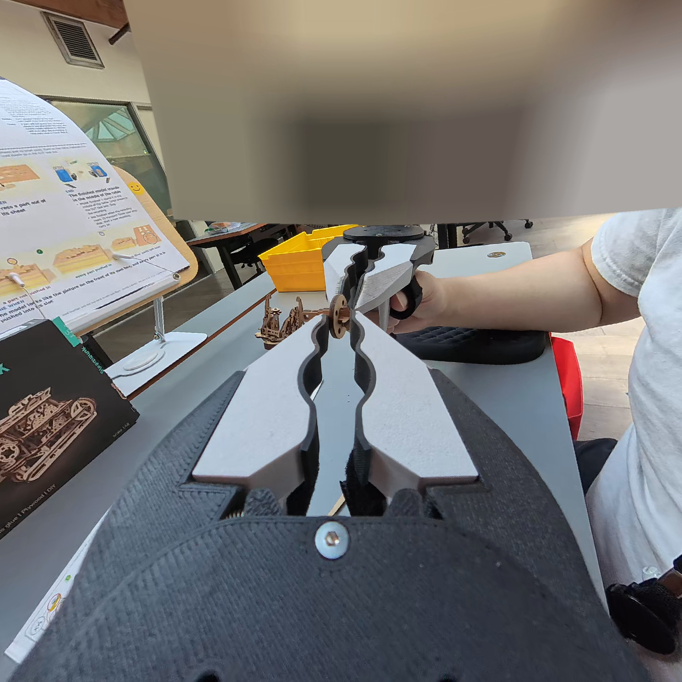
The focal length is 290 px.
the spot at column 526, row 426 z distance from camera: 262 mm.
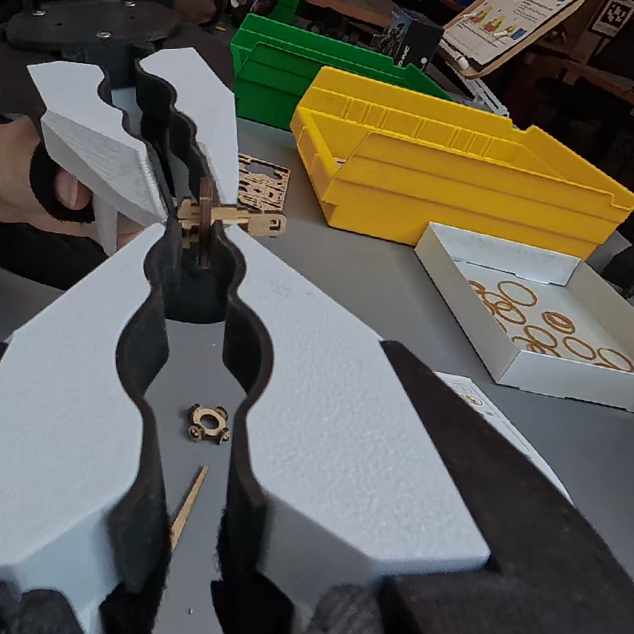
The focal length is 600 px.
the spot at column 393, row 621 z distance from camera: 65 mm.
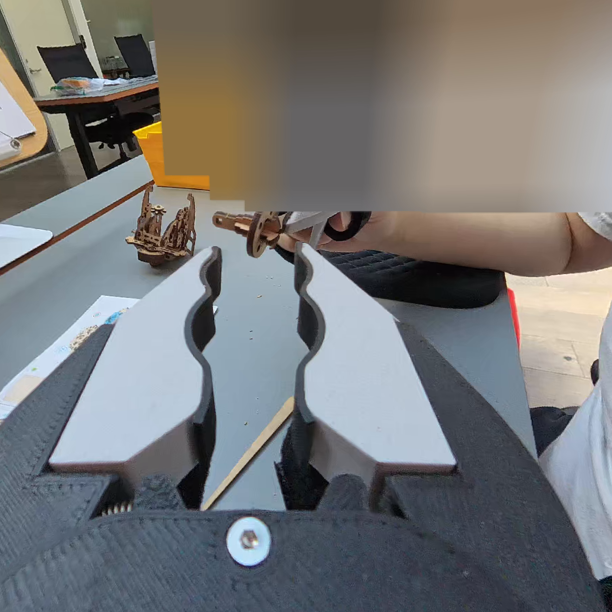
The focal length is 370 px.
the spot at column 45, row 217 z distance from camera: 587 mm.
